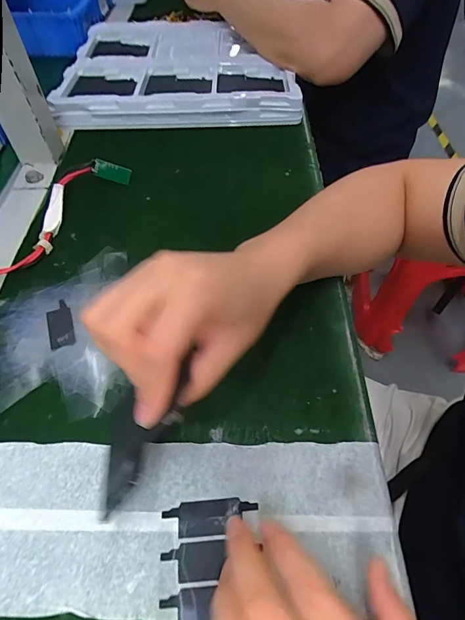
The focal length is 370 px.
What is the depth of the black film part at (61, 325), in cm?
30.2
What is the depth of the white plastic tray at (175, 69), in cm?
54.2
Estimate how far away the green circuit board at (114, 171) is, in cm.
39.8
